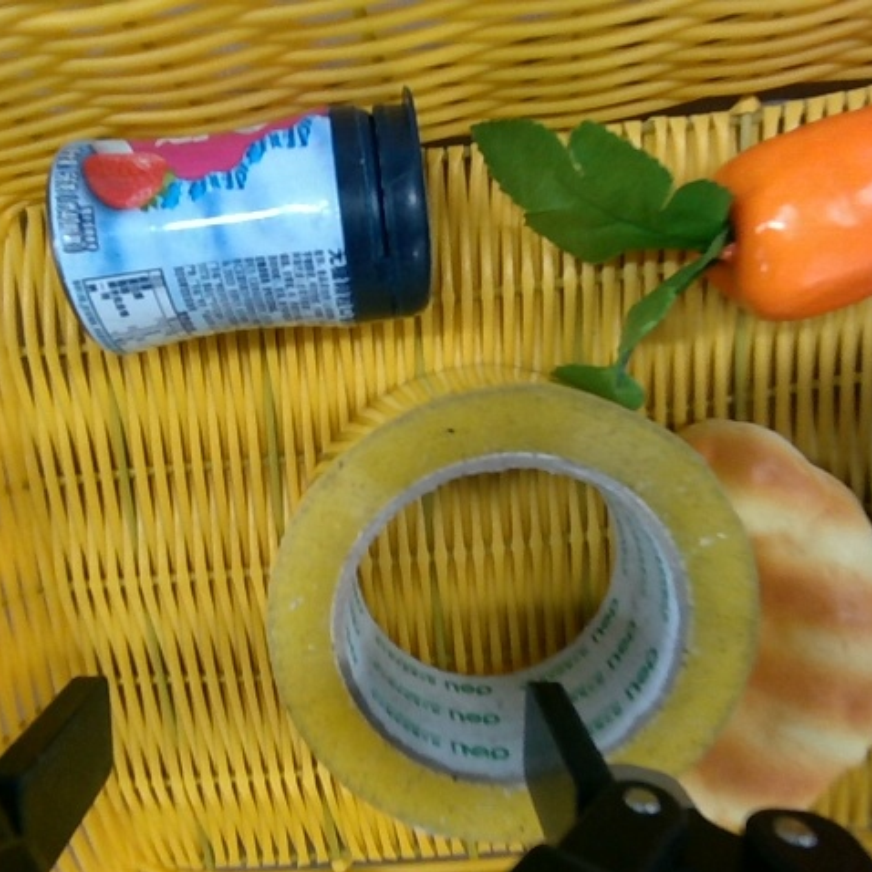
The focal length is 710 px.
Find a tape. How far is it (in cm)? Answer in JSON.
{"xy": [422, 737], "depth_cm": 17.6}
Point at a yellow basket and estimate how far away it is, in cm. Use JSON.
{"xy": [35, 509], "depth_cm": 20.9}
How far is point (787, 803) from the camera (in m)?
0.181
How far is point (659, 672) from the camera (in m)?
0.167
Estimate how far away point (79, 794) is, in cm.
13.3
